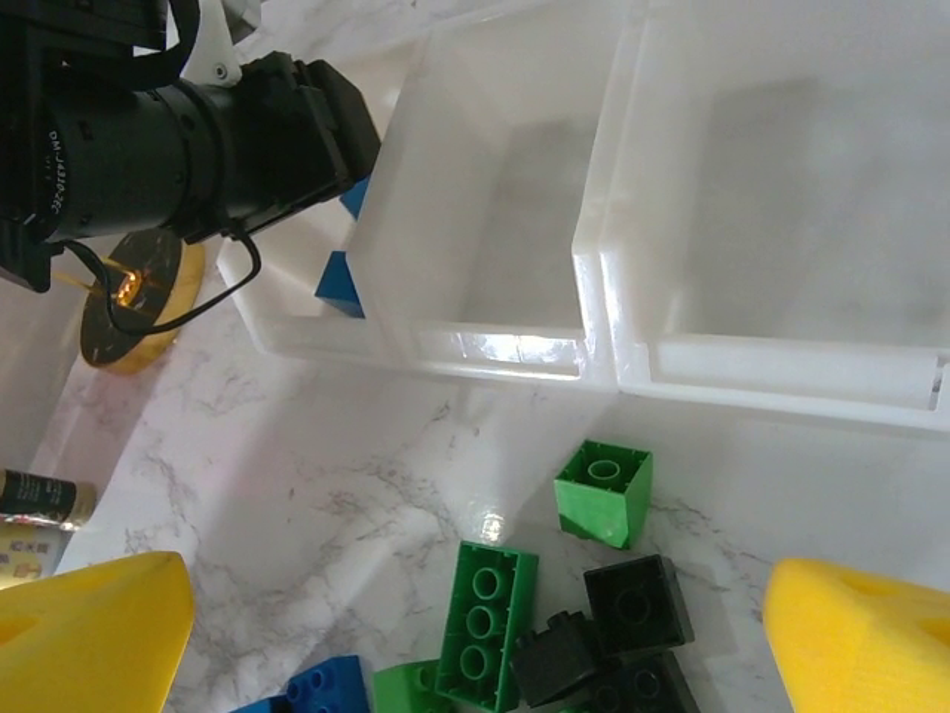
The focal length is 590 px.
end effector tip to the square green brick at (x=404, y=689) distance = 0.186 m
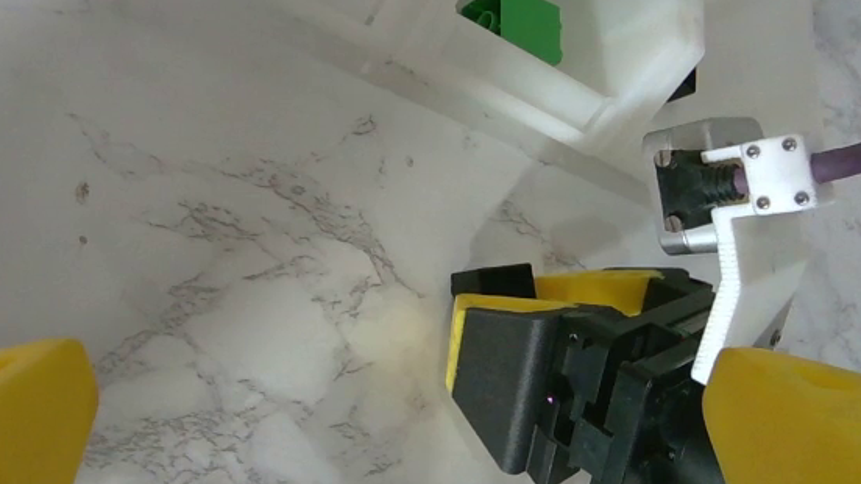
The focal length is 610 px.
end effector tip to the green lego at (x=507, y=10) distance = 0.224 m
